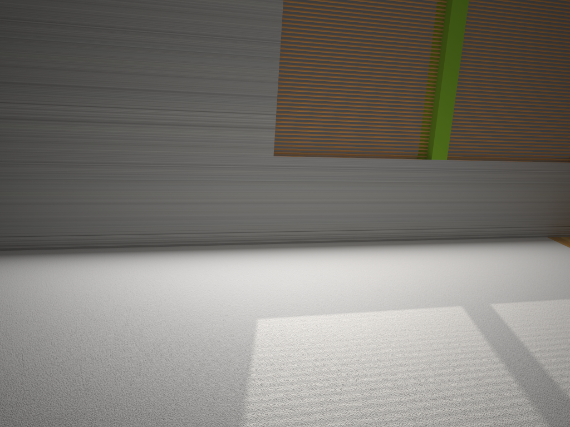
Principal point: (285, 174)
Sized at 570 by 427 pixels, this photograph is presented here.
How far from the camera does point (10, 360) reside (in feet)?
6.83

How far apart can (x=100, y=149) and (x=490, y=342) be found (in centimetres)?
257

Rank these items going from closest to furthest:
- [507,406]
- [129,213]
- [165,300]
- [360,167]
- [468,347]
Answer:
[507,406] < [468,347] < [165,300] < [129,213] < [360,167]

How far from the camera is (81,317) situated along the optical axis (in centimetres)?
246

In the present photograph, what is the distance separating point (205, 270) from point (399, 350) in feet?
4.34

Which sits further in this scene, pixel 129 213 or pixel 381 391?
pixel 129 213

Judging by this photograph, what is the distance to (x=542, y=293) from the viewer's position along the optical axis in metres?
3.12

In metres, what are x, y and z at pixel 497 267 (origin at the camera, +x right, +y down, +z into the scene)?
(1.52, 0.66, 3.51)

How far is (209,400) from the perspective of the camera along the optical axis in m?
1.92

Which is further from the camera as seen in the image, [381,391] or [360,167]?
[360,167]

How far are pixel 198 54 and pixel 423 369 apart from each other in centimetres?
229

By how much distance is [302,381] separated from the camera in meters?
2.07

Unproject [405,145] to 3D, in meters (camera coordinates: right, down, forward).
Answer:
(0.94, -0.22, 3.84)

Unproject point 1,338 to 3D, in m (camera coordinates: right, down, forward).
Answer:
(-1.28, 0.75, 2.23)

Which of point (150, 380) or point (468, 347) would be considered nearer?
point (150, 380)

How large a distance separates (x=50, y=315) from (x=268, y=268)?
4.30 ft

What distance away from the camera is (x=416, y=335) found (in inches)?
98.6

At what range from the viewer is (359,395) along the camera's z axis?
2010 mm

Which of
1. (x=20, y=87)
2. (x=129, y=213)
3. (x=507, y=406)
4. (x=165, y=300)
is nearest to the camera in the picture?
(x=507, y=406)

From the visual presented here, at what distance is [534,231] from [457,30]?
1.87 metres

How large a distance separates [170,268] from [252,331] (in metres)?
0.89

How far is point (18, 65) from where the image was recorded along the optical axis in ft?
9.82

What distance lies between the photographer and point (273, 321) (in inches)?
100
